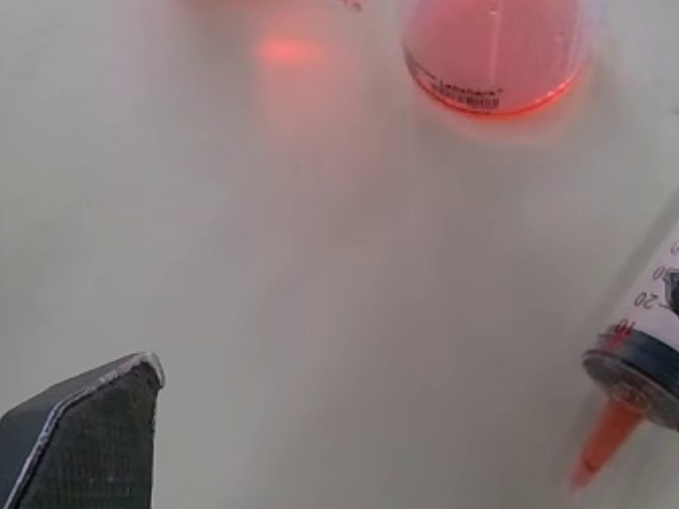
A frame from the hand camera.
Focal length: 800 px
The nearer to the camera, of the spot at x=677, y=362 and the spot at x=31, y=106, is the spot at x=677, y=362.
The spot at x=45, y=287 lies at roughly 26.8 cm from the camera.
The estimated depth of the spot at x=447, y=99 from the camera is 26.8 cm.
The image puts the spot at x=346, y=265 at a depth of 25.4 cm.
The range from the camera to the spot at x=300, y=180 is 26.9 cm.
